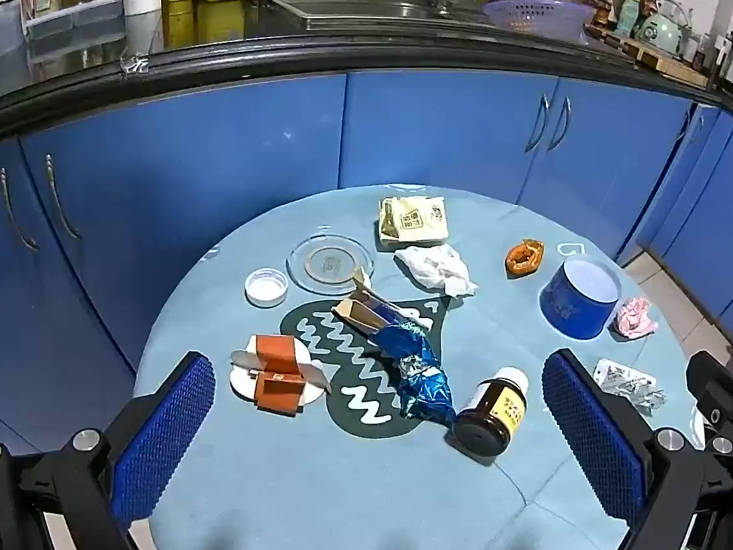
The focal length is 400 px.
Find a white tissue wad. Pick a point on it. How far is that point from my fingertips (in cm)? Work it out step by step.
Where the fingertips would meet: at (376, 353), depth ≈ 13.1 cm
White tissue wad: at (437, 269), depth ≈ 38.3 cm
Ahead = object depth - fingertip depth = 38.3 - 13.1 = 25.2 cm
Right of the fingertips ≈ 5.8 cm
Down from the fingertips ≈ -1.5 cm
Straight-line distance = √(ahead² + right² + down²) = √(25.2² + 5.8² + (-1.5)²) = 25.9 cm
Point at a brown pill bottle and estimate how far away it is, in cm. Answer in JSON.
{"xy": [492, 408], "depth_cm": 25.4}
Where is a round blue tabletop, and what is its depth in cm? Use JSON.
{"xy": [379, 512], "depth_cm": 22.9}
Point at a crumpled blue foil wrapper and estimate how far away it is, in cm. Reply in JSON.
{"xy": [421, 376], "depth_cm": 28.7}
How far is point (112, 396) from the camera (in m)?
0.580
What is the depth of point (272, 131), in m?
0.421
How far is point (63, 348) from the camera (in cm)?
45.7
